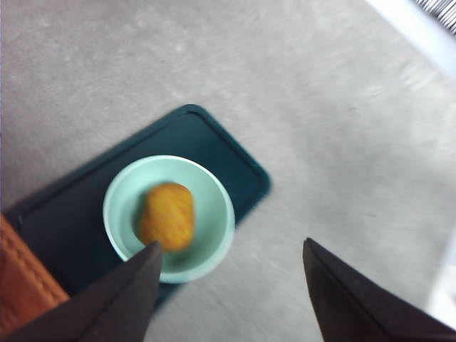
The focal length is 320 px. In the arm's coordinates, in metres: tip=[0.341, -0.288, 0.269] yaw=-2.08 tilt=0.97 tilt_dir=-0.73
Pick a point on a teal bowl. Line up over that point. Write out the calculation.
Teal bowl: pixel (208, 199)
Spot straight below the gripper: (159, 330)
Offset right in the image ~ 0.031 m
Offset up in the image ~ 0.125 m
Image right, in the arm's axes = (cos(yaw), sin(yaw)) = (cos(-2.08), sin(-2.08)) = (-0.487, -0.873)
Image up, in the arm's axes = (-sin(yaw), cos(yaw)) = (0.873, -0.487)
Move = offset right * image right + offset up * image up = 0.031 * (-0.487, -0.873) + 0.125 * (0.873, -0.487) = (0.094, -0.088) m
Target = tip + move = (0.341, -0.288) + (0.094, -0.088) = (0.435, -0.376) m
Distance to move = sqrt(0.094**2 + (-0.088)**2) = 0.129 m
Lined up to begin with (within 0.02 m)? 0.129 >= 0.02, so no
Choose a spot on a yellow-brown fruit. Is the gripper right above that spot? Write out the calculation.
Yellow-brown fruit: pixel (167, 216)
Spot straight below the gripper: (159, 330)
Offset right in the image ~ -0.011 m, ignoring height (the point only appears right of the landing spot because of the viewpoint)
Offset up in the image ~ 0.095 m
Image right, in the arm's axes = (cos(yaw), sin(yaw)) = (cos(-2.08), sin(-2.08)) = (-0.487, -0.873)
Image up, in the arm's axes = (-sin(yaw), cos(yaw)) = (0.873, -0.487)
Move = offset right * image right + offset up * image up = -0.011 * (-0.487, -0.873) + 0.095 * (0.873, -0.487) = (0.088, -0.037) m
Target = tip + move = (0.341, -0.288) + (0.088, -0.037) = (0.429, -0.325) m
Distance to move = sqrt(0.088**2 + (-0.037)**2) = 0.095 m
Lined up (within 0.02 m)? 0.095 >= 0.02, so no
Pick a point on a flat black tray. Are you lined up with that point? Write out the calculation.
Flat black tray: pixel (207, 136)
Spot straight below the gripper: (159, 330)
Offset right in the image ~ 0.033 m
Offset up in the image ~ 0.235 m
Image right, in the arm's axes = (cos(yaw), sin(yaw)) = (cos(-2.08), sin(-2.08)) = (-0.487, -0.873)
Image up, in the arm's axes = (-sin(yaw), cos(yaw)) = (0.873, -0.487)
Move = offset right * image right + offset up * image up = 0.033 * (-0.487, -0.873) + 0.235 * (0.873, -0.487) = (0.189, -0.143) m
Target = tip + move = (0.341, -0.288) + (0.189, -0.143) = (0.530, -0.431) m
Distance to move = sqrt(0.189**2 + (-0.143)**2) = 0.237 m
Lined up (within 0.02 m)? 0.237 >= 0.02, so no
